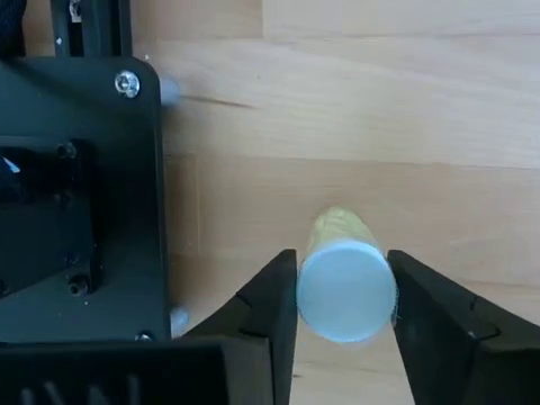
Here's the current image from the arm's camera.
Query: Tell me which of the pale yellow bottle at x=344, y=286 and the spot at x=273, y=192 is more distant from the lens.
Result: spot at x=273, y=192
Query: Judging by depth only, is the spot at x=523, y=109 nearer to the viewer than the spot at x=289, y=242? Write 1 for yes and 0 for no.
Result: 1
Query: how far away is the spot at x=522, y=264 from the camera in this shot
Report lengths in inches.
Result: 5.4
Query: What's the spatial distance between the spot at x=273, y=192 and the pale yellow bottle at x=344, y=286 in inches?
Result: 3.1
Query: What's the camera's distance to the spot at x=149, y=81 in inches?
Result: 5.7
